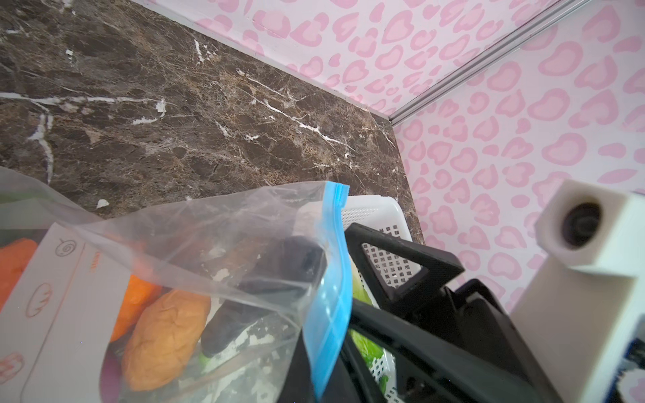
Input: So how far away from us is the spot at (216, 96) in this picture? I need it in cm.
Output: 37.3 centimetres
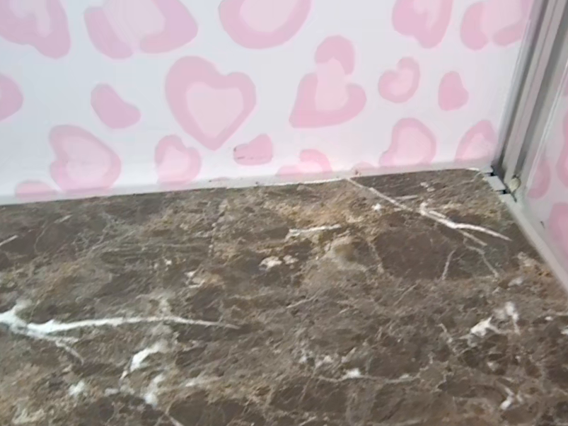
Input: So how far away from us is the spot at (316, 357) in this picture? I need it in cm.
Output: 29.0 centimetres
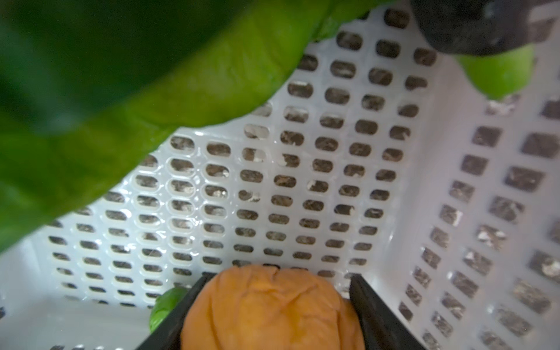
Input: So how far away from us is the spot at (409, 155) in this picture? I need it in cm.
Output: 9.1 centimetres
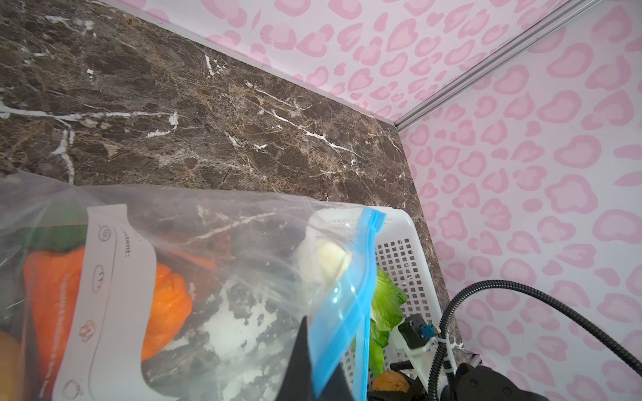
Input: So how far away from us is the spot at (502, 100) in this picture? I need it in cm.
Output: 62.3 centimetres
